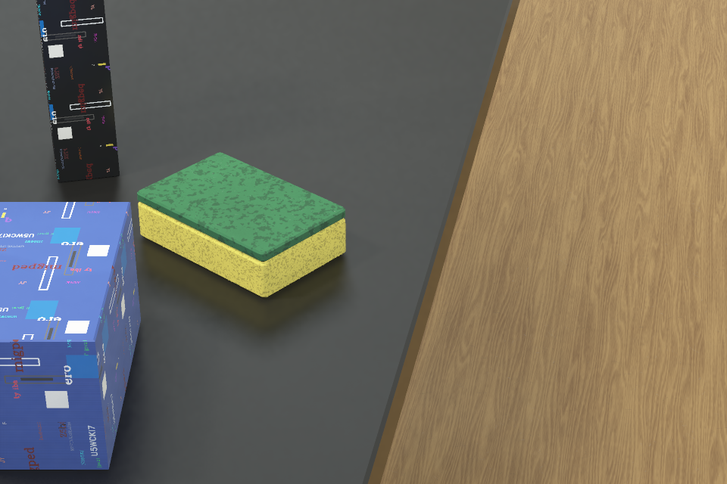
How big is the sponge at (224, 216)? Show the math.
Real size ≈ 11.1 cm
Opposite edges: (152, 184), (326, 262)
Size in pixels = √((326 - 152)² + (262 - 184)²) = 191 px
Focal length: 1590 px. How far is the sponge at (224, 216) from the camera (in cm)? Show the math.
Distance = focal length × real size / size in pixels = 1590 × 11.1 / 191 = 92.4 cm
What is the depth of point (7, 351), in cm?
70.1
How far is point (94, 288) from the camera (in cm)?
73.4
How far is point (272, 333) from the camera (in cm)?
83.2
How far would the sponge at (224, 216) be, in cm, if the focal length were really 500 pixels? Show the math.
Distance = focal length × real size / size in pixels = 500 × 11.1 / 191 = 29.1 cm
